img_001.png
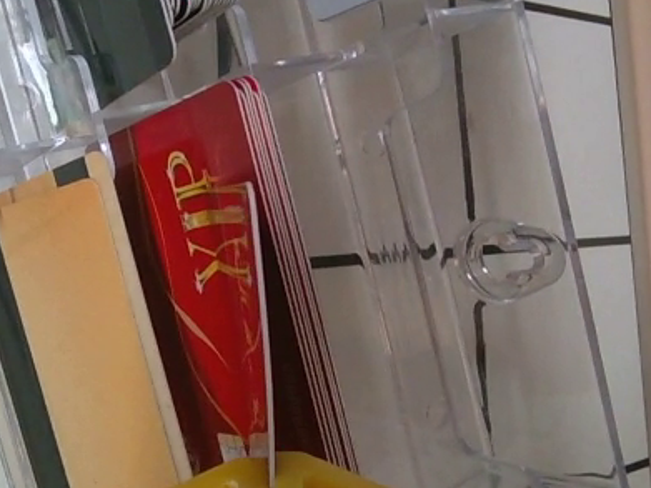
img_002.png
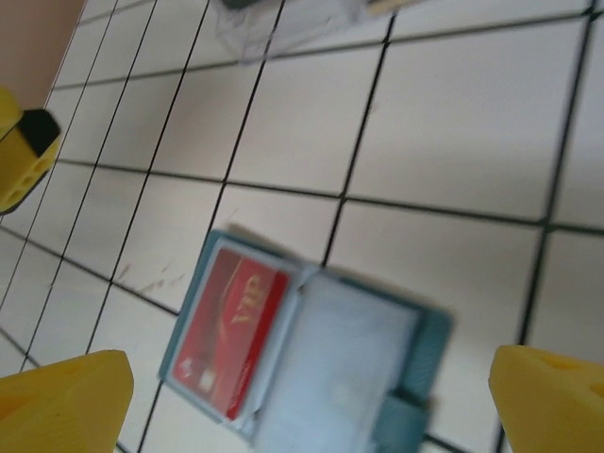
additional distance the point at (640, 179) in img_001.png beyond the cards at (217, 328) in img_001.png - 7.6 inches
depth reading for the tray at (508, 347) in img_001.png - 10.3 inches
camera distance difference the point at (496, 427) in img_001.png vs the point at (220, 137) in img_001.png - 5.3 inches
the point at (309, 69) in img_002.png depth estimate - 10.0 inches
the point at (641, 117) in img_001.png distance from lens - 12.9 inches
